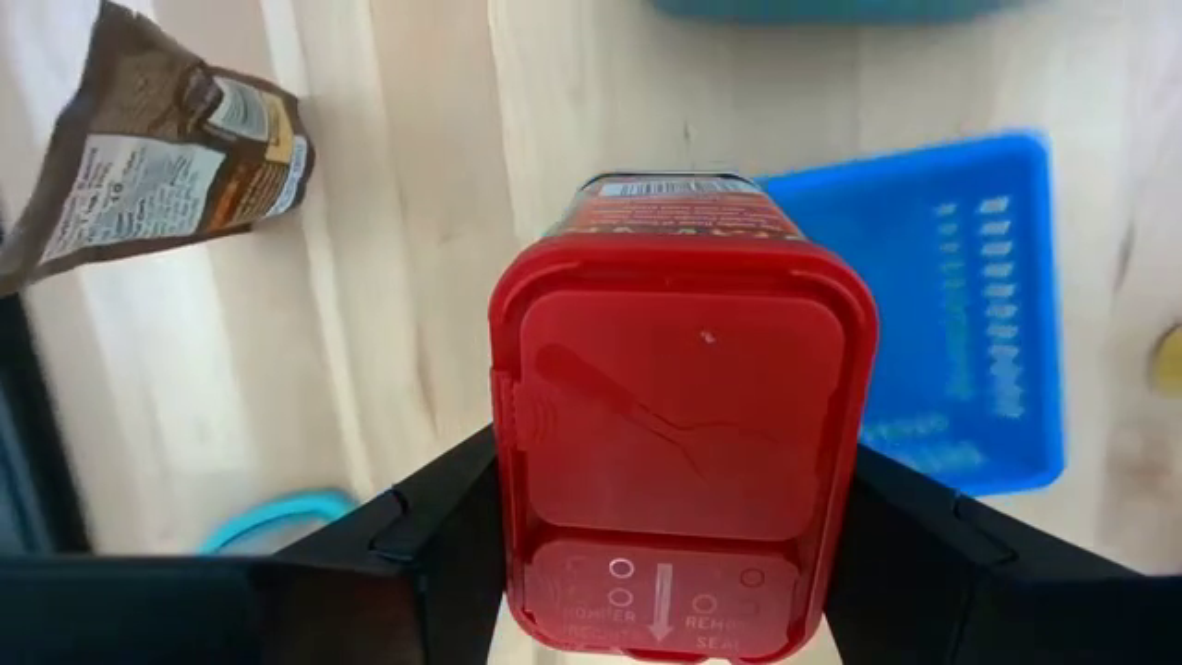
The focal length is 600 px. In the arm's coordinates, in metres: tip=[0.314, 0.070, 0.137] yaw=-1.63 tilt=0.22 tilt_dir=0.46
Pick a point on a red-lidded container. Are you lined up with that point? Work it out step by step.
Red-lidded container: at (682, 470)
Going straight down, the gripper lands at: (651, 442)
Offset right in the image ≈ 0.005 m
Offset up in the image ≈ 0.007 m, after correcting for the viewing angle (in raw pixels, the point is below the landing spot)
Image right, in the arm's axes = (cos(yaw), sin(yaw)) = (cos(-1.63), sin(-1.63)) = (-0.059, -0.998)
Image up, in the arm's axes = (-sin(yaw), cos(yaw)) = (0.998, -0.059)
Move = offset right * image right + offset up * image up = 0.005 * (-0.059, -0.998) + 0.007 * (0.998, -0.059) = (0.007, -0.005) m
New position = tip + move = (0.314, 0.070) + (0.007, -0.005) = (0.321, 0.065) m
Distance to move = sqrt(0.007^2 + (-0.005)^2) = 0.009 m
Lined up (within 0.02 m)? 0.009 < 0.02, so yes
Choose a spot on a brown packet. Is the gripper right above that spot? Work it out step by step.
Brown packet: at (157, 145)
Going straight down, the gripper lands at: (651, 442)
Offset right in the image ≈ -0.152 m
Offset up in the image ≈ 0.067 m
Image right, in the arm's axes = (cos(yaw), sin(yaw)) = (cos(-1.63), sin(-1.63)) = (-0.059, -0.998)
Image up, in the arm's axes = (-sin(yaw), cos(yaw)) = (0.998, -0.059)
Move = offset right * image right + offset up * image up = -0.152 * (-0.059, -0.998) + 0.067 * (0.998, -0.059) = (0.076, 0.148) m
New position = tip + move = (0.314, 0.070) + (0.076, 0.148) = (0.390, 0.218) m
Distance to move = sqrt(0.076^2 + 0.148^2) = 0.166 m
Lined up (within 0.02 m)? 0.166 >= 0.02, so no
